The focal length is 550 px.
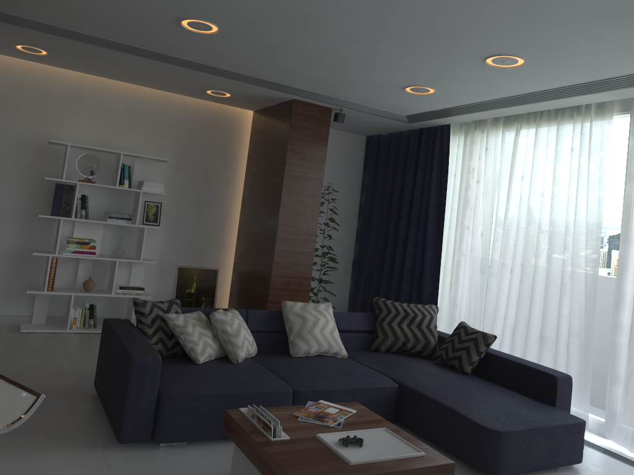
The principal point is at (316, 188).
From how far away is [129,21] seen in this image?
3751 mm

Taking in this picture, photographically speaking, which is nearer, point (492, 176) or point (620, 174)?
point (620, 174)

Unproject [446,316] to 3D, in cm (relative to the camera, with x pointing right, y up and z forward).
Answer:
(134, -132, 565)

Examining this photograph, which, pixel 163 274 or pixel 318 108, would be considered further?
pixel 163 274

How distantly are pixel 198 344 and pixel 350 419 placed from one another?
1.24m

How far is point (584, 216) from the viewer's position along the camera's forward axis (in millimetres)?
4439

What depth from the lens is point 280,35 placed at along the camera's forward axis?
367 centimetres

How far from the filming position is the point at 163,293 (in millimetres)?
6006

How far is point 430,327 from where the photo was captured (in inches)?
184

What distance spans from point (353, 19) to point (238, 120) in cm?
340

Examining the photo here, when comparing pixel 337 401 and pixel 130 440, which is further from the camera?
pixel 337 401

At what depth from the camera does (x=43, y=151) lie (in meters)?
5.43

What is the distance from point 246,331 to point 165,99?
3.13 metres

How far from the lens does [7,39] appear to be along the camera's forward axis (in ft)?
15.1

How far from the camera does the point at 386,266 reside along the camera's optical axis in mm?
6385

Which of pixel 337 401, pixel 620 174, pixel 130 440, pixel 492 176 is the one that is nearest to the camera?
pixel 130 440

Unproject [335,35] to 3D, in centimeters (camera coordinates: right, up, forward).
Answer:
(12, 99, 354)

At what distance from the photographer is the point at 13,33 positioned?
4373mm

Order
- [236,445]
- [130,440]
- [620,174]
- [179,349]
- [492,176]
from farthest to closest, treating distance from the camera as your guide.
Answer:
[492,176] → [620,174] → [179,349] → [130,440] → [236,445]

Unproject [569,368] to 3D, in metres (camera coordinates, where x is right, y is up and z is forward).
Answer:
(1.99, -1.42, 4.32)

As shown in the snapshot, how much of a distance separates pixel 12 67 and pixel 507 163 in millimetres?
4848

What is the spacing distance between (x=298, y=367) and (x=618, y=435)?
2.33 metres

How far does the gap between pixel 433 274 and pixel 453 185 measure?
962 mm
